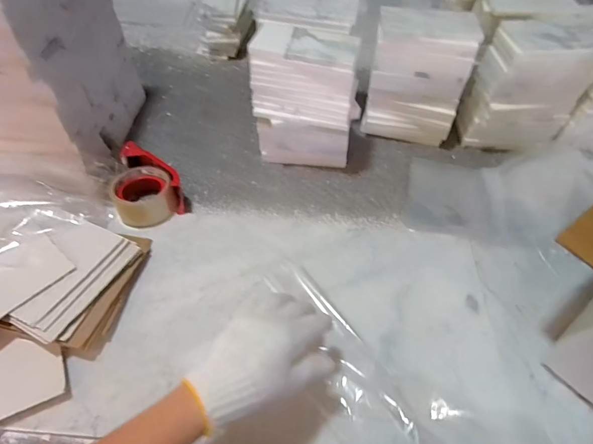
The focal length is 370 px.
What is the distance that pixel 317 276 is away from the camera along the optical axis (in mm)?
507

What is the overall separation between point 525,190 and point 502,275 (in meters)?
0.185

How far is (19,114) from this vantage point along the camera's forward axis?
0.502 metres

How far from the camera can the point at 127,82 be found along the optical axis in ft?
2.227

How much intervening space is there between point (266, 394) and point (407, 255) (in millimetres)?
320

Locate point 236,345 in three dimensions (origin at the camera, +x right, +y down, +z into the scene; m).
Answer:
(-0.053, 0.110, 0.325)

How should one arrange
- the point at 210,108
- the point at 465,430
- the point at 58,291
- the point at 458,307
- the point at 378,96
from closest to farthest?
the point at 465,430
the point at 58,291
the point at 458,307
the point at 378,96
the point at 210,108

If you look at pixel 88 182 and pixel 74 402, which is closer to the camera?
pixel 74 402

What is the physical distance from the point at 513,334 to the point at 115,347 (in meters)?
0.506

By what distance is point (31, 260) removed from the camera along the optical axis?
0.468 m

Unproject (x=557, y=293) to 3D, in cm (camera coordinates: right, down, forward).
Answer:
(36.3, 10.0, 50.9)

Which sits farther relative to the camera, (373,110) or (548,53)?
(373,110)

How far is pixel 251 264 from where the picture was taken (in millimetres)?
520

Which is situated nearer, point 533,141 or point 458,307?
point 458,307

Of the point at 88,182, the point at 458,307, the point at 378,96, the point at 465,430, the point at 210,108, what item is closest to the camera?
the point at 465,430

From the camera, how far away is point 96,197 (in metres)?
0.560

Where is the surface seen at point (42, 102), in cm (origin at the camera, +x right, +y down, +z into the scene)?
(-33.1, -15.7, 47.7)

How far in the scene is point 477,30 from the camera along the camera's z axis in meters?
0.565

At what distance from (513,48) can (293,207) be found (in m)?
0.420

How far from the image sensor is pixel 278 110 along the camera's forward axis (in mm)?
570

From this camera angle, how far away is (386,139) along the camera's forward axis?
0.722 meters

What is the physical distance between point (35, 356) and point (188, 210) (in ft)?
0.929

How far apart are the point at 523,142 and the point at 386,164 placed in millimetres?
258
